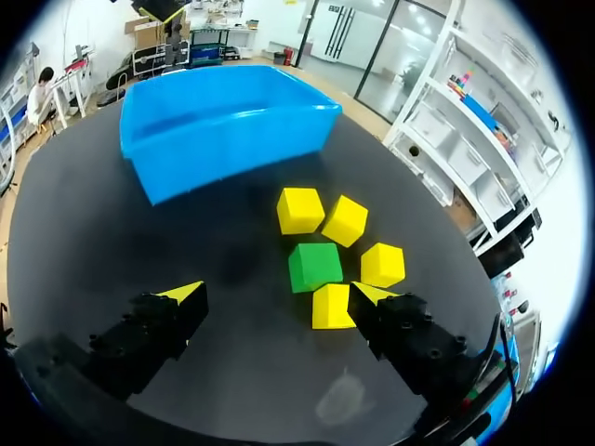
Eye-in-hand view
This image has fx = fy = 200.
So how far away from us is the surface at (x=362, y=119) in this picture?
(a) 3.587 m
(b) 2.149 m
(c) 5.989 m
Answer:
b
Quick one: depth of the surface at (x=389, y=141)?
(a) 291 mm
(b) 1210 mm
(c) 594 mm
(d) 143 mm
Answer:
b
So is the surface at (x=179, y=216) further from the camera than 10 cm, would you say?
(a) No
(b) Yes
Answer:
b
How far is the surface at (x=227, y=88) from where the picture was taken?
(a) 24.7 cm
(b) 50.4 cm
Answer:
a
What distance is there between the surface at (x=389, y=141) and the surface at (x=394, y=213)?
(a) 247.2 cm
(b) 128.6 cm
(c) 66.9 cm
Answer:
b
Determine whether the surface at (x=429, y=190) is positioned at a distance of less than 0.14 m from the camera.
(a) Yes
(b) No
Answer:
b
